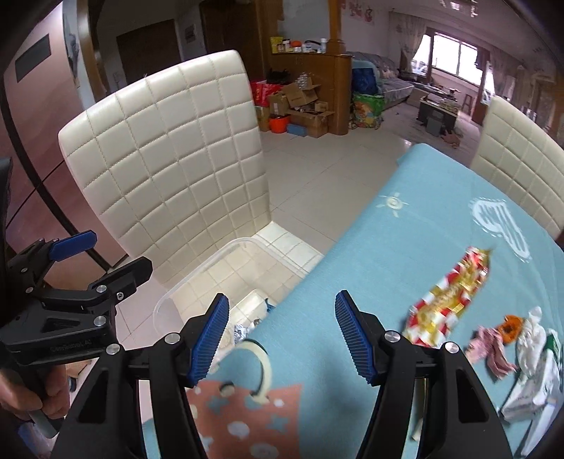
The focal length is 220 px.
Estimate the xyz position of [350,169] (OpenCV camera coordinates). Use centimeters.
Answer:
(54.9, -57.0, 162.3)

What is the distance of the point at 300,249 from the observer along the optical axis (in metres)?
0.613

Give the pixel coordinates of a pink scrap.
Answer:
(490,347)

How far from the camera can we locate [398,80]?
122.19 inches

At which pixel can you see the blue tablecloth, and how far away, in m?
[405,229], 0.236 m

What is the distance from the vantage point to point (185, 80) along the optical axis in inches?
11.34

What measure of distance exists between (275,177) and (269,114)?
948 millimetres

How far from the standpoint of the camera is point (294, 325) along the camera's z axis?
18.0 centimetres

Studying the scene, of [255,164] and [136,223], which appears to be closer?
[136,223]

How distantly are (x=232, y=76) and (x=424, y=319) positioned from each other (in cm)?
48.5

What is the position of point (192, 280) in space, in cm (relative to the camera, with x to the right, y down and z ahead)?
(-18.0, 8.2, 40.6)

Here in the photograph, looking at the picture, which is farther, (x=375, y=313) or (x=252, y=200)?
(x=252, y=200)

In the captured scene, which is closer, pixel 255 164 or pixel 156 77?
pixel 156 77

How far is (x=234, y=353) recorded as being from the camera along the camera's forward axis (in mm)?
172

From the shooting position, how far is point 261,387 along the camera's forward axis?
14.7 cm

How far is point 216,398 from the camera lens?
140mm

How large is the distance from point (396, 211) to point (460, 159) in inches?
104.49

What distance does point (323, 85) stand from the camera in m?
1.691

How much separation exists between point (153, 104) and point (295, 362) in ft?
1.416
